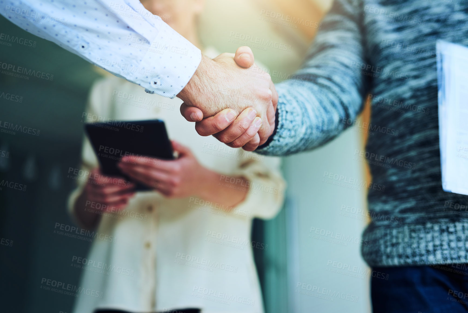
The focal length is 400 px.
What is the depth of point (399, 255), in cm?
63.5
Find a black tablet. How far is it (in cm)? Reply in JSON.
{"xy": [128, 143], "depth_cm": 87.5}
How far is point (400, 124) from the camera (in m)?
0.689
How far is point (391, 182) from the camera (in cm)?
68.5
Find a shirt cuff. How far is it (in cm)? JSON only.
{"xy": [171, 69], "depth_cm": 55.9}
